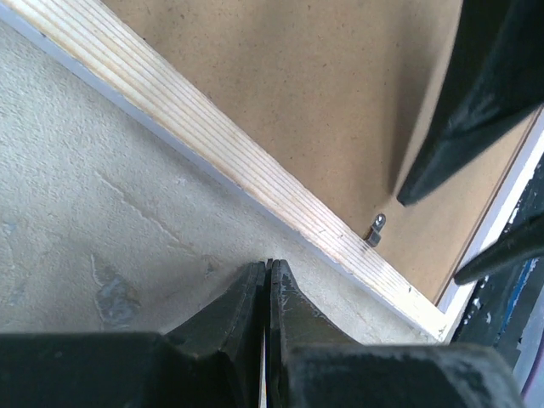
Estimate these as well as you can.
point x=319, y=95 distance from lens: 14 centimeters.
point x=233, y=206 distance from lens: 14 centimeters.
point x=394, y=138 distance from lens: 17 centimeters.
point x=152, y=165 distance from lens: 12 centimeters.
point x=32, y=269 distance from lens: 11 centimeters.
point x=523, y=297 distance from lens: 31 centimeters.
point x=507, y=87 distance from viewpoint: 11 centimeters.
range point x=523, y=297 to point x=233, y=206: 31 centimeters.
